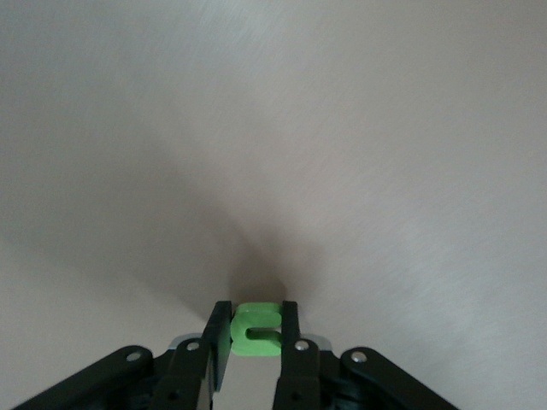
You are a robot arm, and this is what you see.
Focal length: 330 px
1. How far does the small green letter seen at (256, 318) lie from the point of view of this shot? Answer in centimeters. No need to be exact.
14 cm
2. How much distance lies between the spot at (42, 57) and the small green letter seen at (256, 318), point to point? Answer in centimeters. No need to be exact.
15 cm
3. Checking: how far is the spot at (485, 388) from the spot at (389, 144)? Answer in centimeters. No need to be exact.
14 cm
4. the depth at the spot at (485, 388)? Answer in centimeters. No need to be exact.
17 cm
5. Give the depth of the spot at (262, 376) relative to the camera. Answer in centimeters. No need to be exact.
17 cm
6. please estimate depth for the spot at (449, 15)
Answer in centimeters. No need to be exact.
14 cm
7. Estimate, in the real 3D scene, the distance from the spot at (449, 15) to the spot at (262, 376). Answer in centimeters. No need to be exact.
19 cm
